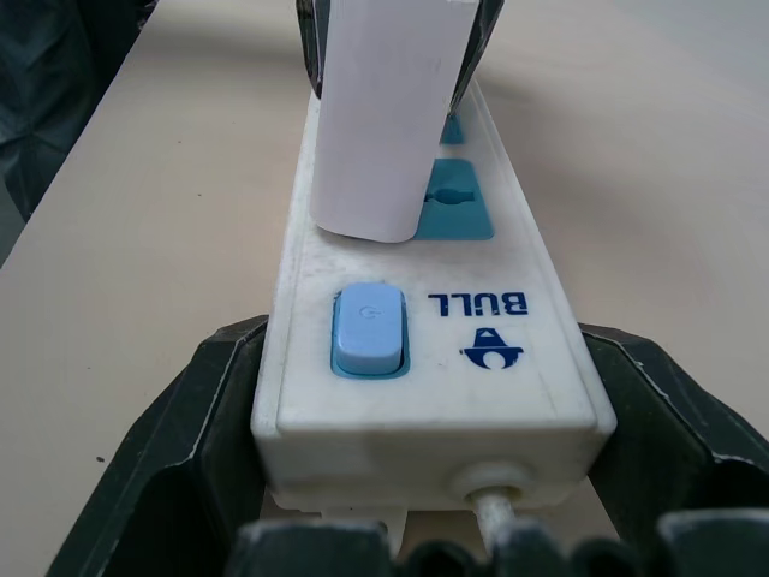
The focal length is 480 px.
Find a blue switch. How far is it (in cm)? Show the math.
Position in the image: (367, 345)
Edges: (334, 329), (403, 329)
Size in pixels = 403 - 334 = 69 px
Actual size ~ 1.1 cm
Depth = focal length * actual size / size in pixels = 480 * 1.1 / 69 = 7.7 cm
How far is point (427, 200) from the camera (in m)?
0.10
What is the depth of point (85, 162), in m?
0.15
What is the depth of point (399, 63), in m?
0.07
